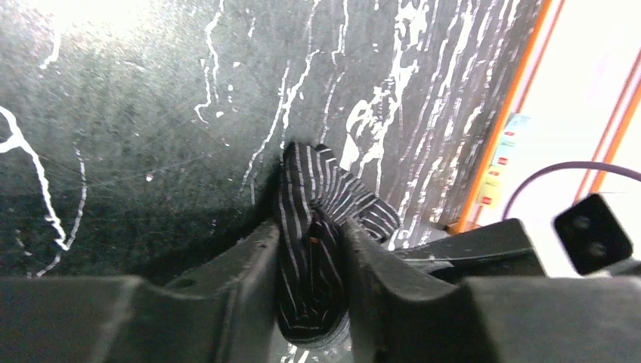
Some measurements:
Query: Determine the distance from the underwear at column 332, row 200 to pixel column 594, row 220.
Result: 16.6 centimeters
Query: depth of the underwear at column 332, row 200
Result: 15.3 centimeters
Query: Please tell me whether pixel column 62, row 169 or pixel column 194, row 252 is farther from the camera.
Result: pixel column 194, row 252
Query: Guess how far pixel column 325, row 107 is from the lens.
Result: 15.2 centimeters
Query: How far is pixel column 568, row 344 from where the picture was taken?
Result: 3.0 centimeters
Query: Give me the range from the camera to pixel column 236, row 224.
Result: 13.0 centimeters
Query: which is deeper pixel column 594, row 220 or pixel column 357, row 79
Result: pixel column 594, row 220
